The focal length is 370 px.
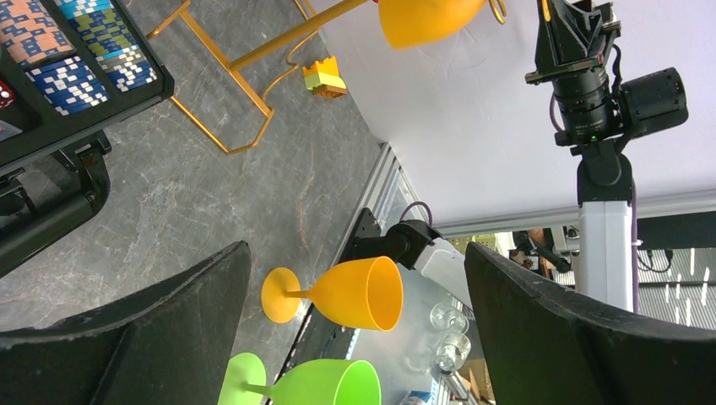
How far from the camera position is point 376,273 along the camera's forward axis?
44.6cm

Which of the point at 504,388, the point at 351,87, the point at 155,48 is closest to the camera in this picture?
the point at 504,388

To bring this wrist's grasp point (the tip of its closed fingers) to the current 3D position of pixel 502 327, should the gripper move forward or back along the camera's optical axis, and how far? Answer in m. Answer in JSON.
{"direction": "back", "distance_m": 0.040}

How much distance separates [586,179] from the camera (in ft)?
1.494

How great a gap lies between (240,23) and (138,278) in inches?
14.51

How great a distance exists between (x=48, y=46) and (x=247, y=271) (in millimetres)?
251

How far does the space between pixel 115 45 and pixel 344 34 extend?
0.491 meters

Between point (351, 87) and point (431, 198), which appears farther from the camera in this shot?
point (431, 198)

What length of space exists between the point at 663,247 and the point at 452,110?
25.05 inches

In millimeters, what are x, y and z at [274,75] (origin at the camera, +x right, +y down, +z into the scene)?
(-137, -197, 559)

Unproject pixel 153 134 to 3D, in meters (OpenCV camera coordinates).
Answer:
(-0.222, -0.073, 0.382)

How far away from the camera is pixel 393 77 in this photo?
0.749m

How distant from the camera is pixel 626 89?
1.389 ft

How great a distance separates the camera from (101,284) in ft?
1.056

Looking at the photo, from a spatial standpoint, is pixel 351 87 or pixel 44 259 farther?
pixel 351 87

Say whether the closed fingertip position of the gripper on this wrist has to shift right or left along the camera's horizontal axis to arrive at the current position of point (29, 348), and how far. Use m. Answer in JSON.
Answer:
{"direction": "left", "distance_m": 0.044}

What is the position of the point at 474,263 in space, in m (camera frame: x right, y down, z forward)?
(0.041, 0.022, 0.136)

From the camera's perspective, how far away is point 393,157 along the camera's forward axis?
870 millimetres

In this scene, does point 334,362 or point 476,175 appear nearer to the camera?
point 334,362

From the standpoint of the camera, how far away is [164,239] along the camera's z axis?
14.81 inches

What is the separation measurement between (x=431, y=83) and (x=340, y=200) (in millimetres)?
305

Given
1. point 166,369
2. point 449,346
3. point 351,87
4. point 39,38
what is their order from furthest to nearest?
point 449,346 → point 351,87 → point 39,38 → point 166,369

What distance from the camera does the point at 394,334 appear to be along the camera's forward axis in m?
0.749

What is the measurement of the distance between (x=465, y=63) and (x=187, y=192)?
543 mm

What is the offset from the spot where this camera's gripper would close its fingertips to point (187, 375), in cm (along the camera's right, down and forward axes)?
(-4.4, 2.6, -5.5)

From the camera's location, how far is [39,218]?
275mm

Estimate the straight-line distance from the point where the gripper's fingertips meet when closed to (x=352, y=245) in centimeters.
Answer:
50.7
